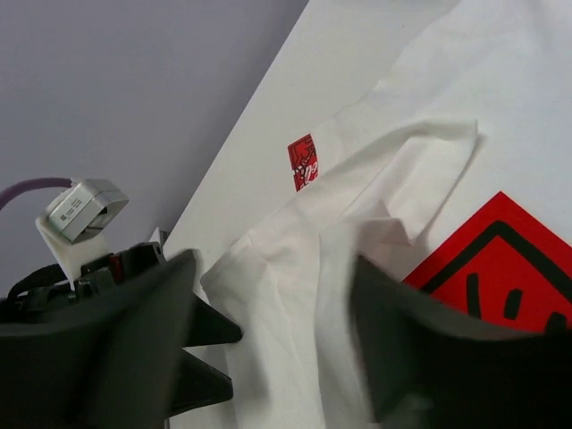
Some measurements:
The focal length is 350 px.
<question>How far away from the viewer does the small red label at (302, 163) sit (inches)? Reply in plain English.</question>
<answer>From where the picture was taken, the small red label at (302, 163) is about 13.3 in away.</answer>
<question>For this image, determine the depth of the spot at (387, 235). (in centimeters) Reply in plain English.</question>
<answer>The spot at (387, 235) lies at roughly 21.1 cm from the camera.</answer>
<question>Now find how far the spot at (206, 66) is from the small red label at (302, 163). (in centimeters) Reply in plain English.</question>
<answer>The Euclidean distance from the small red label at (302, 163) to the spot at (206, 66) measures 28.9 cm.</answer>
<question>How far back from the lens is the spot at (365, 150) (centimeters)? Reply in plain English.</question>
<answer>The spot at (365, 150) lies at roughly 26.0 cm from the camera.</answer>
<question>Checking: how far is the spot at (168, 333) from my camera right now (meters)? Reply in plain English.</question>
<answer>The spot at (168, 333) lies at roughly 0.112 m from the camera.</answer>
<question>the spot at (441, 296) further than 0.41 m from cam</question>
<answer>no</answer>
